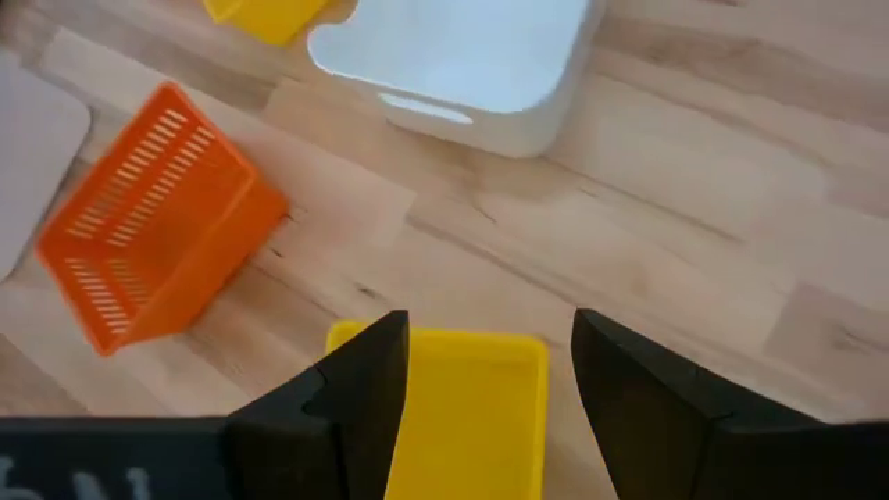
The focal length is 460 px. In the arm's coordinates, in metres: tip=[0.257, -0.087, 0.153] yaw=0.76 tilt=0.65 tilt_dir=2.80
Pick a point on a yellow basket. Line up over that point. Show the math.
Yellow basket: at (467, 457)
Where the gripper would land: (549, 342)
Error right in the picture: about -0.057 m
Error up in the picture: about -0.064 m
Picture right, in the arm's axes = (cos(yaw), sin(yaw)) = (cos(0.76), sin(0.76)) = (0.725, 0.689)
Picture up, in the arm's axes = (-sin(yaw), cos(yaw)) = (-0.689, 0.725)
Move = error right * picture right + error up * picture up = -0.057 * (0.725, 0.689) + (-0.064) * (-0.689, 0.725) = (0.003, -0.086) m
Target = tip + move = (0.257, -0.087) + (0.003, -0.086) = (0.260, -0.173) m
Length of the move = sqrt(0.003^2 + (-0.086)^2) = 0.086 m
Lined up before moving (within 0.02 m)? 0.086 >= 0.02, so no
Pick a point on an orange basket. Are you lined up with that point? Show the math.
Orange basket: at (174, 209)
Where the gripper would land: (549, 342)
Error right in the picture: about -0.293 m
Error up in the picture: about 0.107 m
Picture right, in the arm's axes = (cos(yaw), sin(yaw)) = (cos(0.76), sin(0.76)) = (0.725, 0.689)
Picture up, in the arm's axes = (-sin(yaw), cos(yaw)) = (-0.689, 0.725)
Move = error right * picture right + error up * picture up = -0.293 * (0.725, 0.689) + 0.107 * (-0.689, 0.725) = (-0.286, -0.124) m
Target = tip + move = (0.257, -0.087) + (-0.286, -0.124) = (-0.029, -0.211) m
Length of the move = sqrt((-0.286)^2 + (-0.124)^2) = 0.312 m
Lined up (within 0.02 m)? 0.312 >= 0.02, so no
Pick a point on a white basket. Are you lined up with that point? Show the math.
White basket: at (467, 64)
Where the gripper would land: (549, 342)
Error right in the picture: about -0.051 m
Error up in the picture: about 0.183 m
Picture right, in the arm's axes = (cos(yaw), sin(yaw)) = (cos(0.76), sin(0.76)) = (0.725, 0.689)
Picture up, in the arm's axes = (-sin(yaw), cos(yaw)) = (-0.689, 0.725)
Move = error right * picture right + error up * picture up = -0.051 * (0.725, 0.689) + 0.183 * (-0.689, 0.725) = (-0.163, 0.098) m
Target = tip + move = (0.257, -0.087) + (-0.163, 0.098) = (0.094, 0.011) m
Length of the move = sqrt((-0.163)^2 + 0.098^2) = 0.190 m
Lined up (within 0.02 m)? 0.190 >= 0.02, so no
